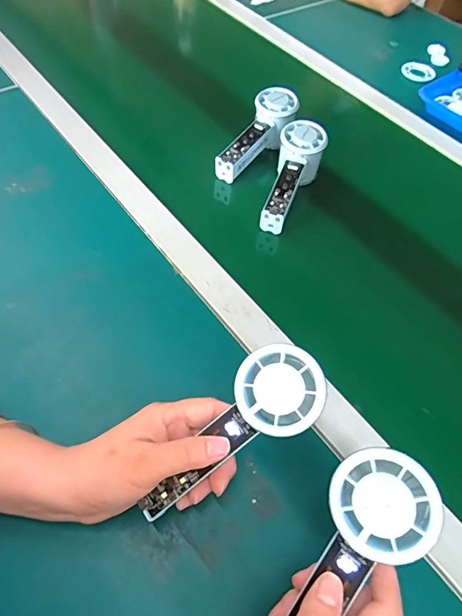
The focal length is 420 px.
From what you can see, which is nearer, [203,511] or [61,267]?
[203,511]

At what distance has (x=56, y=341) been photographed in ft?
1.300

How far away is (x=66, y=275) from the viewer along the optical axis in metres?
0.441

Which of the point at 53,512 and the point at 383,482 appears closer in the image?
the point at 383,482

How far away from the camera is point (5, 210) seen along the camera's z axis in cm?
48.6

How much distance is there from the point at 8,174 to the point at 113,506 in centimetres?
42.7

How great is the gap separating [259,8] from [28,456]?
93.2 cm

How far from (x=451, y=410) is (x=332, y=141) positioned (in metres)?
0.754

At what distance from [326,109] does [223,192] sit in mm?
560

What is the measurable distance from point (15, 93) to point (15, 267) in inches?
13.07

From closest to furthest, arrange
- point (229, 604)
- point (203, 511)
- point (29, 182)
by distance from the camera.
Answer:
point (229, 604) → point (203, 511) → point (29, 182)

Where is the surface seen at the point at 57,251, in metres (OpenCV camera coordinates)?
(-0.187, -0.061, 0.453)

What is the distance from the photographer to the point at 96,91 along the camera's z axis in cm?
145.2

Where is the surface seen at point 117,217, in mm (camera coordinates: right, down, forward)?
(-130, -104, 482)

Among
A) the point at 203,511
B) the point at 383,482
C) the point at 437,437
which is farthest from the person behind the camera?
the point at 437,437

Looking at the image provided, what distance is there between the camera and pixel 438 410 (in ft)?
3.642

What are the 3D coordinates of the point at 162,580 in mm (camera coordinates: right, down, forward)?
(-49, 194, 298)

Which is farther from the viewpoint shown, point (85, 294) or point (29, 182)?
point (29, 182)

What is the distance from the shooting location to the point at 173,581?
0.299 meters

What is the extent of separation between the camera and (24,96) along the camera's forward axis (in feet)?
1.992

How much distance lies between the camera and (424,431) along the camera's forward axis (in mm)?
1119

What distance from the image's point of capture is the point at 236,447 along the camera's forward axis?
11.03 inches

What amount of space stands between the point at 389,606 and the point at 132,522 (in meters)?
0.182
